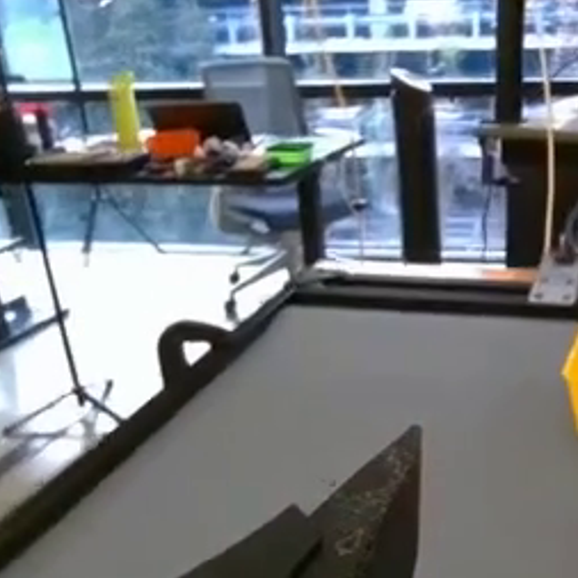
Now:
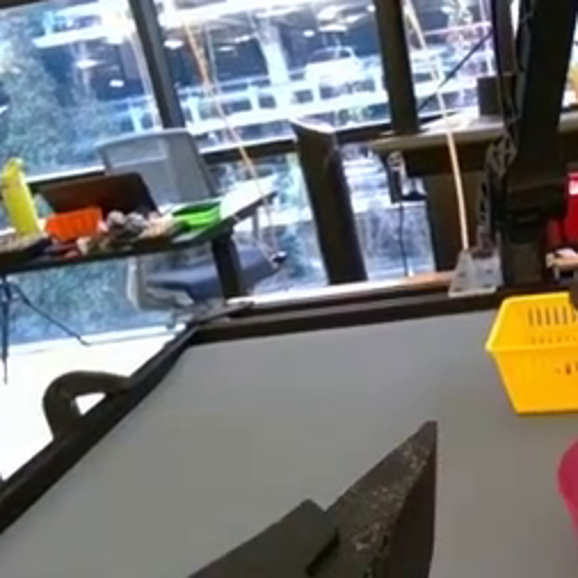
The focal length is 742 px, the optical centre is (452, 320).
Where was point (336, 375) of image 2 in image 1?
[417, 364]
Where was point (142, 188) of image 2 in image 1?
[240, 117]
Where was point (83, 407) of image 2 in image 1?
[190, 356]
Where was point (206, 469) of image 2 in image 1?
[298, 438]
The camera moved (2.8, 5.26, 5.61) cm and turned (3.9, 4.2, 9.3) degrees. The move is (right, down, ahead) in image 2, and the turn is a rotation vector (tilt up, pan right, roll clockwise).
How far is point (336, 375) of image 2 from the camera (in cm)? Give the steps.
Same point in image 1: (417, 364)
Lens distortion: small
Corrected for the turn = (417, 364) rotated by (-3.9, -4.2, -9.3) degrees = (374, 425)
Parallax in y = 425 - 375 = 50 px
Pixels from centre = 425 - 320 = 105 px
Depth = (focal length * move down - pixels from centre * move ahead) / parallax = (742 * 5.26 - 105 * 5.61) / 50 = (3902.92 - 589.05) / 50 = 3313.87 / 50 = 66.3 cm
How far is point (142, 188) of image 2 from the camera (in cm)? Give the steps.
Same point in image 1: (240, 117)
Lens distortion: small
Corrected for the turn = (240, 117) rotated by (-3.9, -4.2, -9.3) degrees = (157, 207)
Parallax in y = 207 - 188 = 19 px
Pixels from centre = 207 - 320 = -113 px
Depth = (focal length * move down - pixels from centre * move ahead) / parallax = (742 * 5.26 - (-113) * 5.61) / 19 = (3902.92 - (-633.93)) / 19 = 4536.85 / 19 = 238.8 cm
